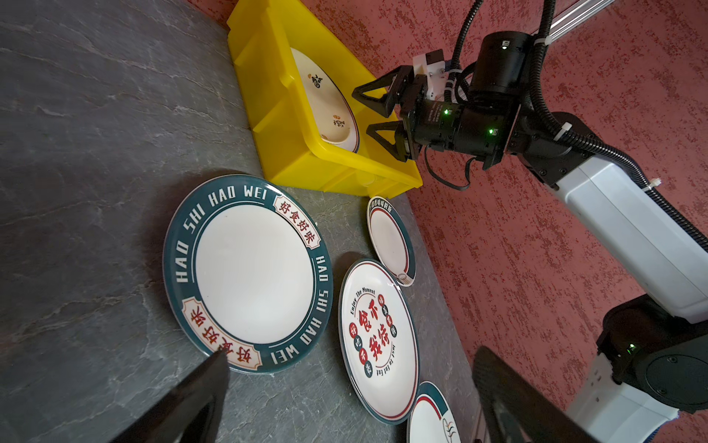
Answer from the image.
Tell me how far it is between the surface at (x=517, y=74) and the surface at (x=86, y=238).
41.4 centimeters

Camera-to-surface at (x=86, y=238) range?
16.5 centimeters

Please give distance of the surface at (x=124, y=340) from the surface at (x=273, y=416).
13.0 centimeters

